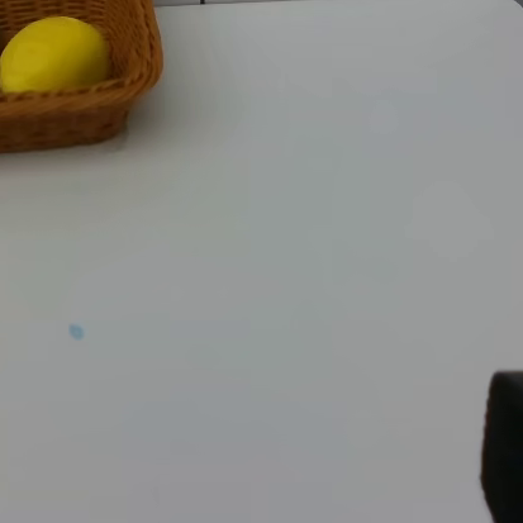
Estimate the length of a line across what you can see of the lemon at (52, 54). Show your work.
Physical span ≈ 7.4 cm
Endpoints: (1, 54), (108, 54)
Span in the image = 108 - 1 = 107 px
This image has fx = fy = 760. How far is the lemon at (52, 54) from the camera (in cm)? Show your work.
Depth = focal length · physical span / span in the image = 760 · 7.4 / 107 = 52.6 cm
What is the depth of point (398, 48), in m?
0.623
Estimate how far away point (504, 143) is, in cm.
54.2
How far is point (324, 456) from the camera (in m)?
0.392
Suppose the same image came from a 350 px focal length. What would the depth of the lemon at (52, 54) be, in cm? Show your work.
Depth = focal length · physical span / span in the image = 350 · 7.4 / 107 = 24.2 cm
